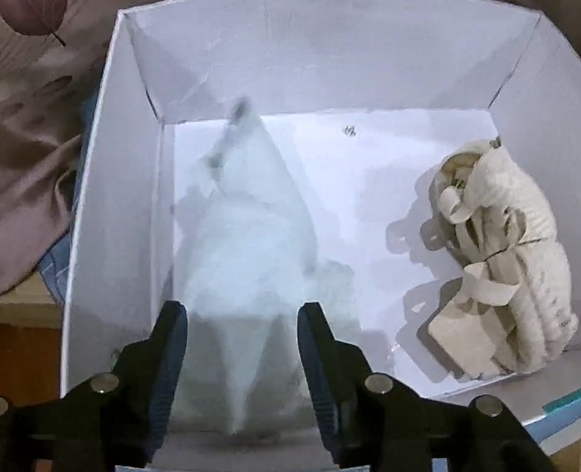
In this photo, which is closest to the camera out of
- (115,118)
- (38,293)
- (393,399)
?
(393,399)

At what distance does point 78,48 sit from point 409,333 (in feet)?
1.25

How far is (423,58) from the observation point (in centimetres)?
24.6

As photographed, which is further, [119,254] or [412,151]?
[412,151]

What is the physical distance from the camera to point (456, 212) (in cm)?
21.4

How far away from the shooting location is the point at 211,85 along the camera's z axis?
0.815ft

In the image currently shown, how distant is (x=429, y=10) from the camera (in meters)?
0.21

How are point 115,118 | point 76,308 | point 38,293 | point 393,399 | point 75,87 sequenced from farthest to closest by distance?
point 38,293, point 75,87, point 115,118, point 76,308, point 393,399

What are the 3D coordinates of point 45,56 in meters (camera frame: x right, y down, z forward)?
(-0.231, -0.171, 0.274)

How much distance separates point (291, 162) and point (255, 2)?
0.394 feet

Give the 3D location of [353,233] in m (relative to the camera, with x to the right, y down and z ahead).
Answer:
(0.044, -0.002, 0.263)

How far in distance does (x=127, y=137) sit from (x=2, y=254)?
0.39 m

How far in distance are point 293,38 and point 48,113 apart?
30.4 centimetres

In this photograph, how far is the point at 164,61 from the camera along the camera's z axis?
220 mm

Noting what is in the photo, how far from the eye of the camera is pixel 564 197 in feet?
0.74

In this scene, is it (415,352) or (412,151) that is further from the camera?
(412,151)

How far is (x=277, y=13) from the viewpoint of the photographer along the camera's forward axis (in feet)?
0.66

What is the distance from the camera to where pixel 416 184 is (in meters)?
0.28

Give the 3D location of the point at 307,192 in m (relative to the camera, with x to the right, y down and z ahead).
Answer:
(0.012, -0.031, 0.270)

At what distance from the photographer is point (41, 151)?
0.40 meters

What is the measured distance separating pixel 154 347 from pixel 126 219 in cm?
12.4

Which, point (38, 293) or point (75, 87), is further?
point (38, 293)

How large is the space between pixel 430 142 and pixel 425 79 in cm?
5.1
